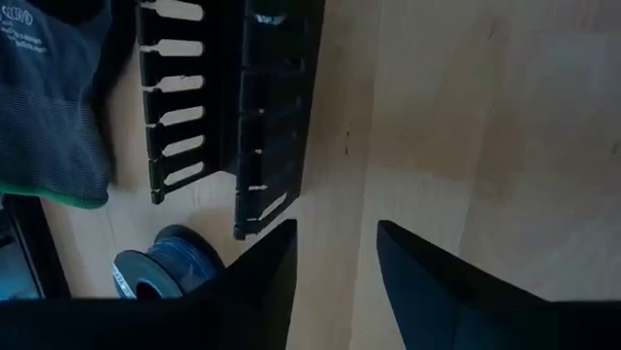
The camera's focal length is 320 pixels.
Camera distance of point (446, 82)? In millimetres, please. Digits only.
115
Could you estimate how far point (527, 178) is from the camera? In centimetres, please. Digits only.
11.4
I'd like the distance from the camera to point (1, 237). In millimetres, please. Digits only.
293
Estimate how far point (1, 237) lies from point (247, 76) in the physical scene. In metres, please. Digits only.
0.349
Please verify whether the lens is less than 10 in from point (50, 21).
Yes
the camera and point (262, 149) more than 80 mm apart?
Yes
